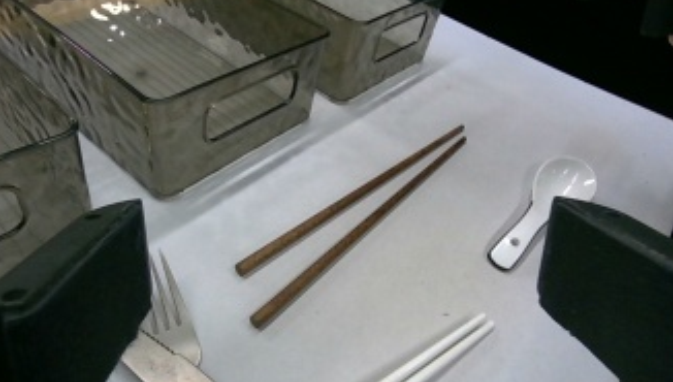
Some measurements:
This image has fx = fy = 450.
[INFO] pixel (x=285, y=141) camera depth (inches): 14
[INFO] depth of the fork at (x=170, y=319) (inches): 9
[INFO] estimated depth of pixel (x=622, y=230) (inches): 3
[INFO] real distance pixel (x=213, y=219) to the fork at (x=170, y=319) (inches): 3
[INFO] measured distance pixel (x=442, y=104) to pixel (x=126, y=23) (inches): 12
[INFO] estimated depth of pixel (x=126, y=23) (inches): 16
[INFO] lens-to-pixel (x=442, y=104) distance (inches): 17
